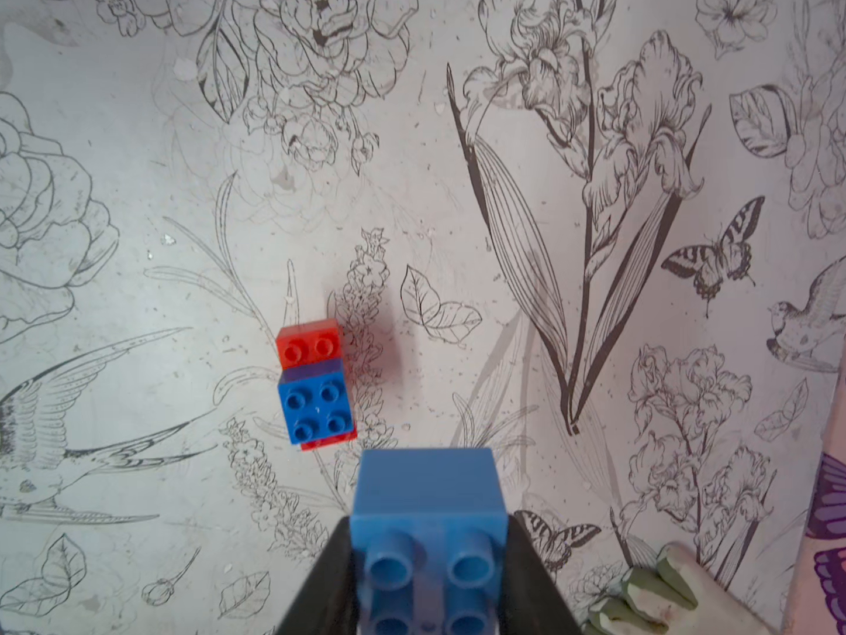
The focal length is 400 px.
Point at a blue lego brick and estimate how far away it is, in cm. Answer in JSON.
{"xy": [314, 387], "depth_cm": 19.4}
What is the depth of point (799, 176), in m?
0.31
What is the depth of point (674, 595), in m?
0.39
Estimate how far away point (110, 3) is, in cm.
20.3
